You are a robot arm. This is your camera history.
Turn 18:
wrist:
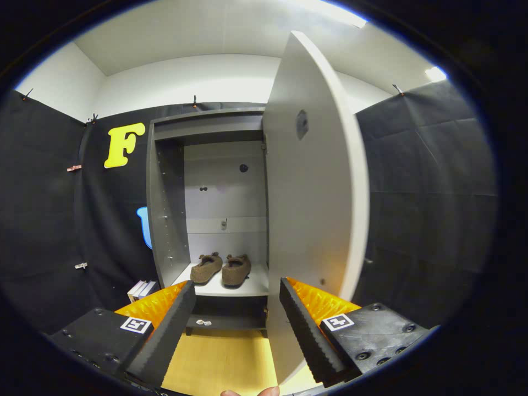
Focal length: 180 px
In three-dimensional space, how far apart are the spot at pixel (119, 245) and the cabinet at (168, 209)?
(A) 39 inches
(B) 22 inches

(B)

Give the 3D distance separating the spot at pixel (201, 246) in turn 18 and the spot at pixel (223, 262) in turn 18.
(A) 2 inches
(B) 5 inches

(B)

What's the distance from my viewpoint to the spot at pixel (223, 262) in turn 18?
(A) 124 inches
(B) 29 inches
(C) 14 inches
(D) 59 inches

(B)

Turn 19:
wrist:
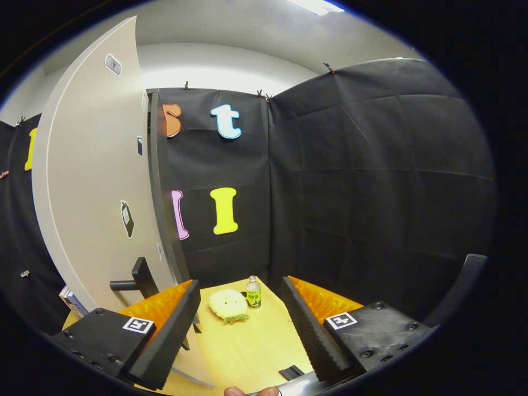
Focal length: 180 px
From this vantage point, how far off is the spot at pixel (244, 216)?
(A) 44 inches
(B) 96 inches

(A)

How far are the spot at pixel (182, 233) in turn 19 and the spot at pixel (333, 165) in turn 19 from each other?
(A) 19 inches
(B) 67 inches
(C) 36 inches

(C)

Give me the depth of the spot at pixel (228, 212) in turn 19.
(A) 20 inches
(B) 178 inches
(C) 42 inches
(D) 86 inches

(C)

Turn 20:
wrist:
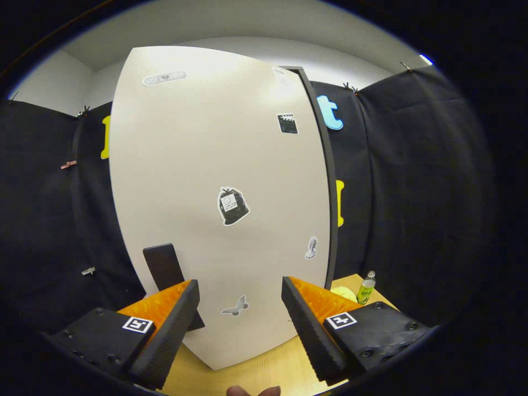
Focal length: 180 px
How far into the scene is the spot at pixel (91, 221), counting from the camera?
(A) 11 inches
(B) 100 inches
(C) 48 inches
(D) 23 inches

(D)

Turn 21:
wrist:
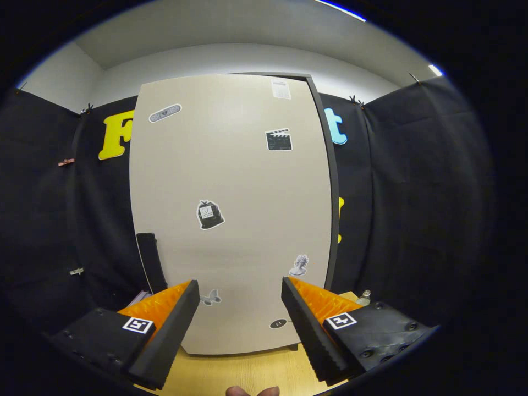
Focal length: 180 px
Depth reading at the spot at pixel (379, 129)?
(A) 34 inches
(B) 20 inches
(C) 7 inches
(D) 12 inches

(A)

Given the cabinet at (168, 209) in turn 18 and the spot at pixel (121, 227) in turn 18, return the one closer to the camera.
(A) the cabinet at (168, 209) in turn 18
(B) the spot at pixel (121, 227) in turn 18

(A)

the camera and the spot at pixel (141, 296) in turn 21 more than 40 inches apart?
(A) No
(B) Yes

(A)

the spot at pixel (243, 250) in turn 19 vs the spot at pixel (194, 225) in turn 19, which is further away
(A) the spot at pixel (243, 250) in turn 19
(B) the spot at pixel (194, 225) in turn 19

(A)

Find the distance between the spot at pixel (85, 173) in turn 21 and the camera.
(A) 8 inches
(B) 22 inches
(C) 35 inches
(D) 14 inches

(B)

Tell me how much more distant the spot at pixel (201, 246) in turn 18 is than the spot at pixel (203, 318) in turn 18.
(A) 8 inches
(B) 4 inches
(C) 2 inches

(A)

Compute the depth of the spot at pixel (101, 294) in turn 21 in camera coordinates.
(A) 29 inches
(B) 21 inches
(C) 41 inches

(B)

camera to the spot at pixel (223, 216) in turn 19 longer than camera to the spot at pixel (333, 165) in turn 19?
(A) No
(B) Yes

(B)

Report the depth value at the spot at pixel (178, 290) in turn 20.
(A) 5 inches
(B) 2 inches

(A)

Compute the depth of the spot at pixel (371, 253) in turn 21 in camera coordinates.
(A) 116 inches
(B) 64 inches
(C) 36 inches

(C)

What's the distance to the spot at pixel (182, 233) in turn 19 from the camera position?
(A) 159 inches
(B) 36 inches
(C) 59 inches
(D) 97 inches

(B)

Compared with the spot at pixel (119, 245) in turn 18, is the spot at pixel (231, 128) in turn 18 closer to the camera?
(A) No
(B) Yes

(B)

